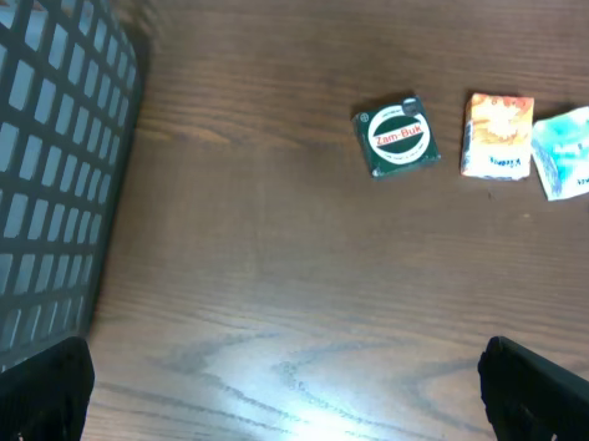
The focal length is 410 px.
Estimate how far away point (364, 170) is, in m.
0.395
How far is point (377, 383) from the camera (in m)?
0.370
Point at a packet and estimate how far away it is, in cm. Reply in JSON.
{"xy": [570, 161], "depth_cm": 35.1}
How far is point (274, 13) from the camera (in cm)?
42.2
